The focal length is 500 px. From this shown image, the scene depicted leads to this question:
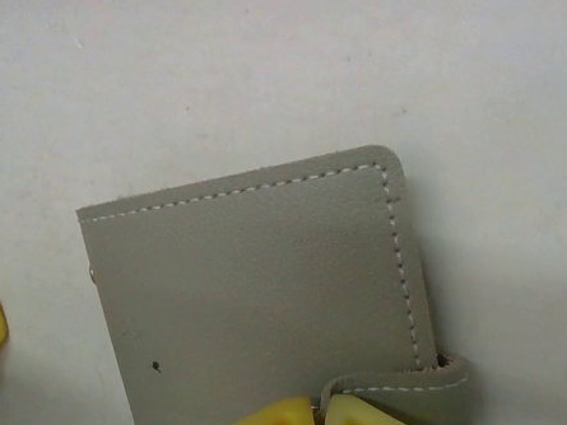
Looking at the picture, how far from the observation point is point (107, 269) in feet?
0.378

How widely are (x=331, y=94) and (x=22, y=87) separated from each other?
0.295 feet

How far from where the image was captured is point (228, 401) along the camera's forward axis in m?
0.107

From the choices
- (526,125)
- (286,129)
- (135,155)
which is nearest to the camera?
(526,125)

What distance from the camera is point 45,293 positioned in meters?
0.154

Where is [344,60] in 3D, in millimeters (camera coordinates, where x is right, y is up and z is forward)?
(12, 29, 99)

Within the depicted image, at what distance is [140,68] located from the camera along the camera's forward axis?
0.399ft

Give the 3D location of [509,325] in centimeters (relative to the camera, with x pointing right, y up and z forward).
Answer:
(4.3, -2.2, 9.2)

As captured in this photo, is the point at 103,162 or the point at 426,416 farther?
the point at 103,162

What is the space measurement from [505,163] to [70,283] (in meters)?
0.121

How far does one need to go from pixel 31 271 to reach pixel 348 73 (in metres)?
0.114

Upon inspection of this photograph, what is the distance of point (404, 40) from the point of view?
0.093 meters

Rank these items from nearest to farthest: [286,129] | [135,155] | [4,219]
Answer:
[286,129] → [135,155] → [4,219]

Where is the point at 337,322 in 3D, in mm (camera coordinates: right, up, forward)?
(10, -21, 93)

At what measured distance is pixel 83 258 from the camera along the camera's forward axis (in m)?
0.143

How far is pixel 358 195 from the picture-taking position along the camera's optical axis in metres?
0.088

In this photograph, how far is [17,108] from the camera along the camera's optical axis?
0.472 ft

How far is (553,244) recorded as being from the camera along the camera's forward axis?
0.284 ft

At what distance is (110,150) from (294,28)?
0.191 feet

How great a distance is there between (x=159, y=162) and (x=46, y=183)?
0.136ft
